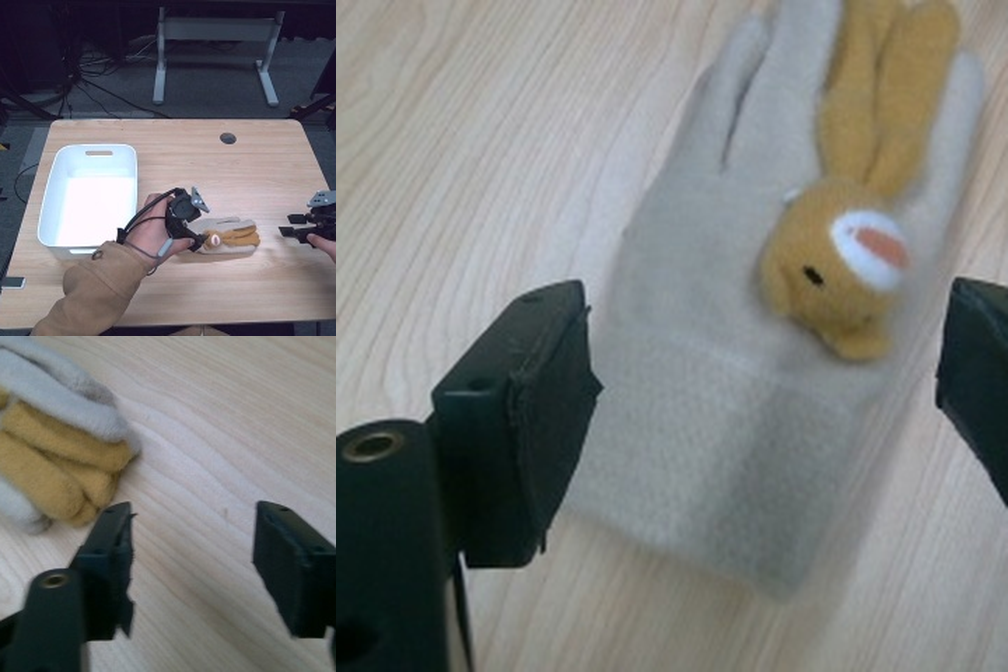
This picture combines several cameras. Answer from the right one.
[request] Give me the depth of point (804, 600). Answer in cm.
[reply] approx. 17.3 cm
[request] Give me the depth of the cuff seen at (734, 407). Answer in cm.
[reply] approx. 17.7 cm
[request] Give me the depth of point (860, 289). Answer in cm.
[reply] approx. 14.6 cm
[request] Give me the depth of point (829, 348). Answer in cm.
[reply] approx. 17.3 cm
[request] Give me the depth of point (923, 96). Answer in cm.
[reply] approx. 19.1 cm
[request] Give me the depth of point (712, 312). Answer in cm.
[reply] approx. 18.3 cm
